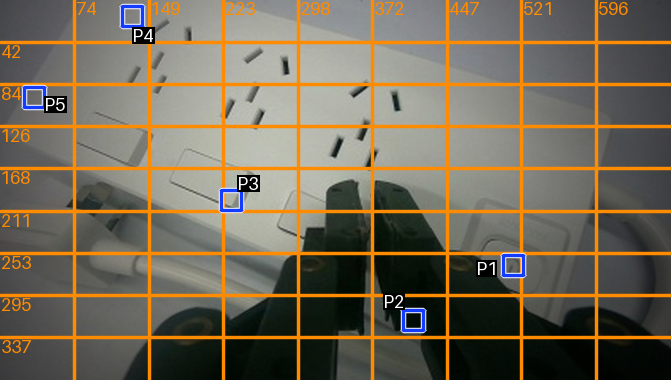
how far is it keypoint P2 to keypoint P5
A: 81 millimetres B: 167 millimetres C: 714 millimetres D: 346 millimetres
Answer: B
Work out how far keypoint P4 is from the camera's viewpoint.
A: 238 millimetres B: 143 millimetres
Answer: B
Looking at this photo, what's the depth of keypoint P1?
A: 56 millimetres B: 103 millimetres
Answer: B
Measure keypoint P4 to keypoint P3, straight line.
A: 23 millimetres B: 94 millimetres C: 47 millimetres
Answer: B
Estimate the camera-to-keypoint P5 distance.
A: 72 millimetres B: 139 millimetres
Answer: B
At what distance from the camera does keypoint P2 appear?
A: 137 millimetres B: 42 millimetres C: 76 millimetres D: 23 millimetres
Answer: C
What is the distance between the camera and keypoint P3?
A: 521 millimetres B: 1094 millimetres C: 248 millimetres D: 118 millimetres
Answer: D
